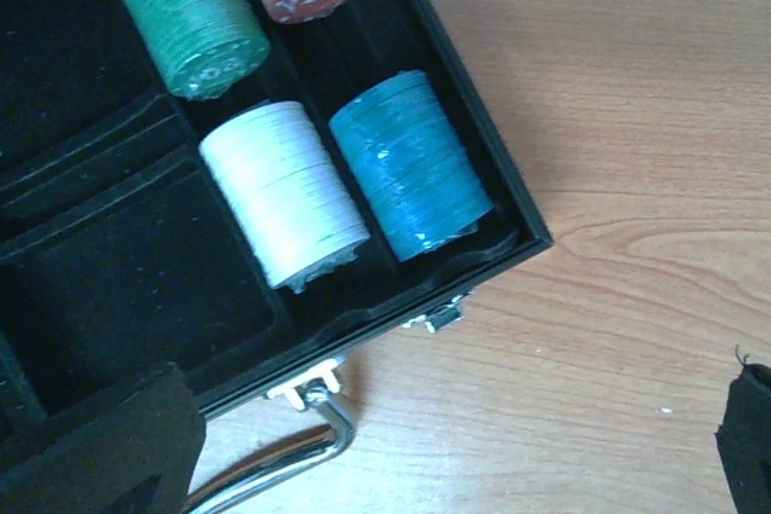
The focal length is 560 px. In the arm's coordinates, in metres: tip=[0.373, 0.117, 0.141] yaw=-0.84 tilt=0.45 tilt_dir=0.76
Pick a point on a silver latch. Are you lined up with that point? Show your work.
Silver latch: at (448, 313)
Where the gripper would land: (463, 293)
Error right in the image ~ -0.005 m
Error up in the image ~ -0.008 m
Image right, in the arm's axes = (cos(yaw), sin(yaw)) = (cos(-0.84), sin(-0.84)) = (0.667, -0.745)
Image up, in the arm's axes = (-sin(yaw), cos(yaw)) = (0.745, 0.667)
Move = error right * image right + error up * image up = -0.005 * (0.667, -0.745) + (-0.008) * (0.745, 0.667) = (-0.009, -0.002) m
Target = tip + move = (0.373, 0.117) + (-0.009, -0.002) = (0.364, 0.115) m
Distance to move = sqrt((-0.009)**2 + (-0.002)**2) = 0.009 m
Lined up (within 0.02 m)? 0.009 < 0.02, so yes
